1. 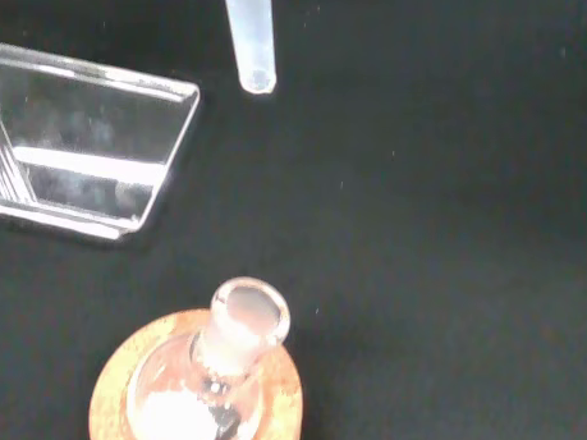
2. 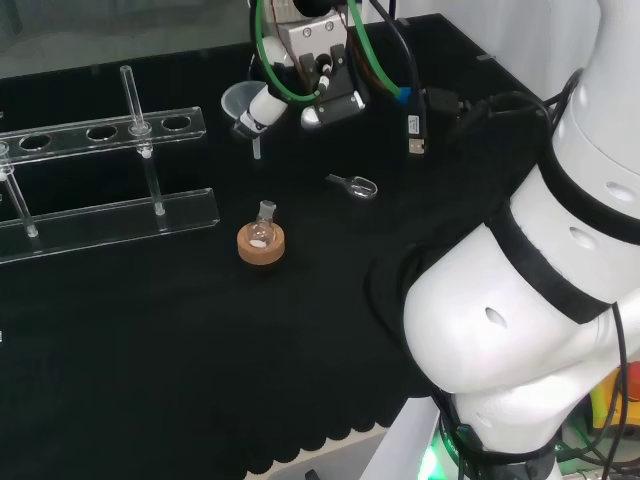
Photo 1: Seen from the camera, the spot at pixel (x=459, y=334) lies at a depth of 13.7 inches.
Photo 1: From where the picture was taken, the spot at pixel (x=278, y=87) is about 17.0 inches away.
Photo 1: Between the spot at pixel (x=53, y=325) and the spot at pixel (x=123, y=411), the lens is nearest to the spot at pixel (x=123, y=411).
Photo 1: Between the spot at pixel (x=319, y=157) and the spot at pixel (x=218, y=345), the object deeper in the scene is the spot at pixel (x=319, y=157).
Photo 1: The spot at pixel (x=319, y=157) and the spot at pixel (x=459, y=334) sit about 4.6 inches from each other.
